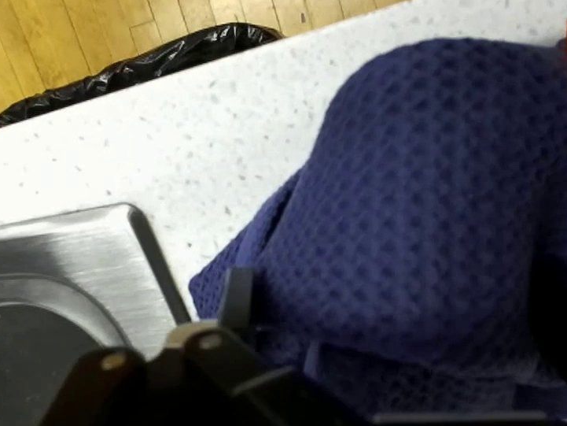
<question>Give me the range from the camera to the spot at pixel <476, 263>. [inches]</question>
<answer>4.8 in.</answer>
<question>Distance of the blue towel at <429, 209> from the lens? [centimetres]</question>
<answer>12.5 cm.</answer>
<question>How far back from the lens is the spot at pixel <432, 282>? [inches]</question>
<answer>4.8 in.</answer>
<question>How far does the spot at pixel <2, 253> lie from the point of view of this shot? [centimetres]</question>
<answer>24.4 cm.</answer>
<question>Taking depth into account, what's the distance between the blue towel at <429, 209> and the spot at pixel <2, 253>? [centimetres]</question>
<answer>19.3 cm.</answer>
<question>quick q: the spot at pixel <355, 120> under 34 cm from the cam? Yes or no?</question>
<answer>Yes.</answer>
